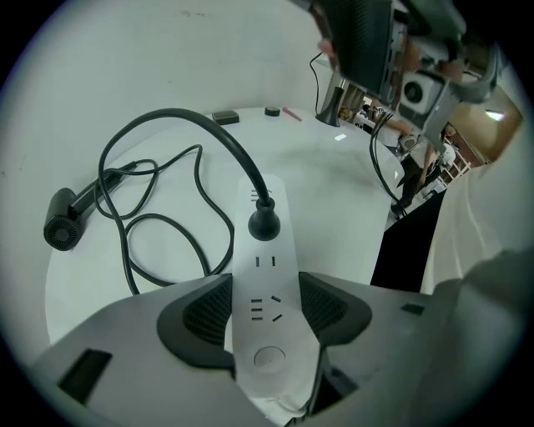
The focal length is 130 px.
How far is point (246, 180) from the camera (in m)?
0.127
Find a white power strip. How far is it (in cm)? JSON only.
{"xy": [269, 249], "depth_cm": 10.1}
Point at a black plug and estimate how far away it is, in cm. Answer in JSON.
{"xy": [262, 223], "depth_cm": 9.9}
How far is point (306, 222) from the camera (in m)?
0.148
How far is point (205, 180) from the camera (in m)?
0.167
